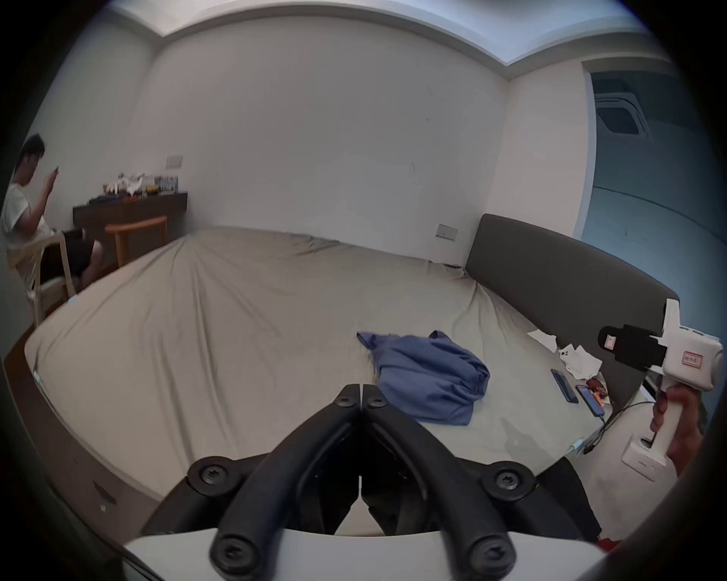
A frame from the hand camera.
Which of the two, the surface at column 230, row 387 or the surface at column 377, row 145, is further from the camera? surface at column 377, row 145
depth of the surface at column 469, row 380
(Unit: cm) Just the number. 38.1
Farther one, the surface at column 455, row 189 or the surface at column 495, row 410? surface at column 455, row 189
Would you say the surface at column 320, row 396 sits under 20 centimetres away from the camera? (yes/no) no
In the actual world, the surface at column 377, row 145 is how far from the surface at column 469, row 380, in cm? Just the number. 144.0
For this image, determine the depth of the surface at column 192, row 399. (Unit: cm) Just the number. 25.5
